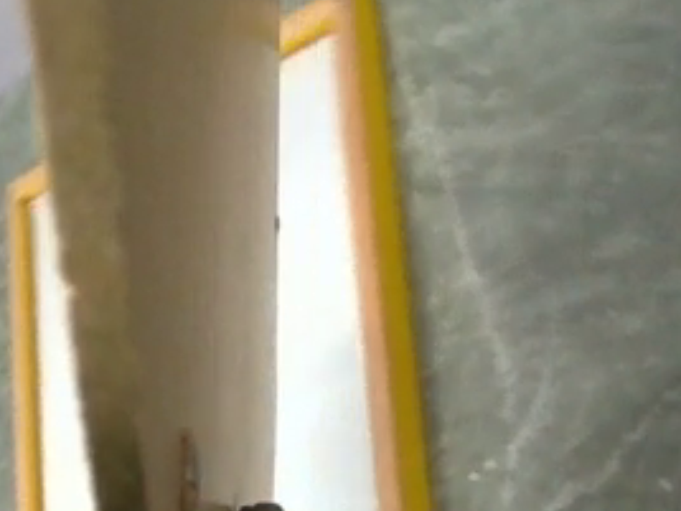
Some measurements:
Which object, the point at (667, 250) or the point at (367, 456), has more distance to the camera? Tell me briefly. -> The point at (367, 456), by depth.
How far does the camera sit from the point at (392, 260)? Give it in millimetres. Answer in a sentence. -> Its depth is about 552 mm.
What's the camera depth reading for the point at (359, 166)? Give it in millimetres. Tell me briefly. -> Approximately 569 mm.
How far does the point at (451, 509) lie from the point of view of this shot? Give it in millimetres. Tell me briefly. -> Maybe 510 mm.
